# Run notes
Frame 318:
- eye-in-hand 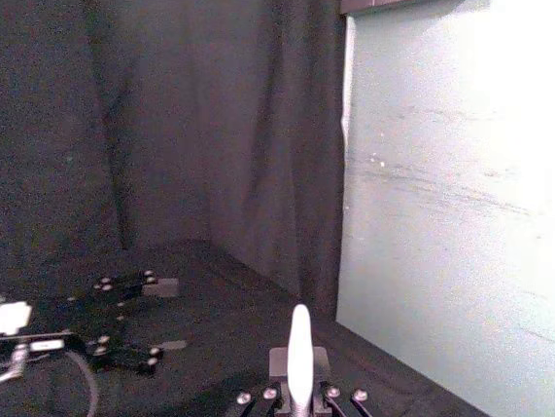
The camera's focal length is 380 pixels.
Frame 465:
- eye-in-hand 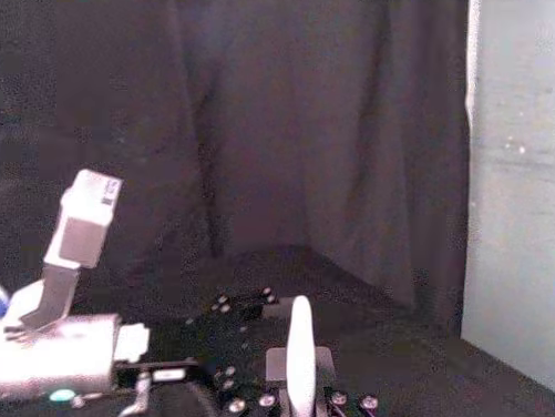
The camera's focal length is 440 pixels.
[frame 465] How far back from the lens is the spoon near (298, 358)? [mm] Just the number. 141
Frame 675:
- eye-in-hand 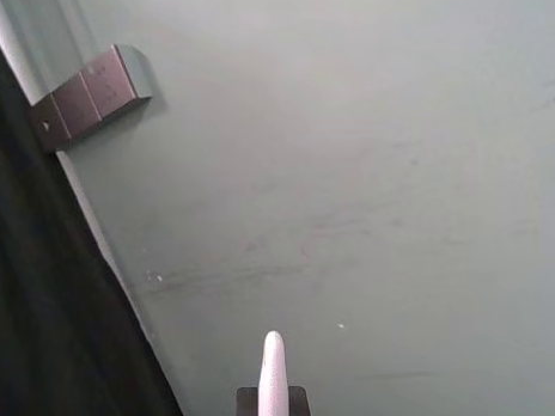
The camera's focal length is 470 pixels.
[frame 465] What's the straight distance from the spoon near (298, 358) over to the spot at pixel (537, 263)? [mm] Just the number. 744
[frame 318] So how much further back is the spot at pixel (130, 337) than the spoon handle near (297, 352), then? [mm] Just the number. 364
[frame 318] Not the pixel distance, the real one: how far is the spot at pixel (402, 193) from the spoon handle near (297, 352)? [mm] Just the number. 687
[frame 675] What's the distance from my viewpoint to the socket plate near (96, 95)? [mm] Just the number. 749
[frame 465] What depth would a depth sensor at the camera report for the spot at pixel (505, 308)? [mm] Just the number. 813
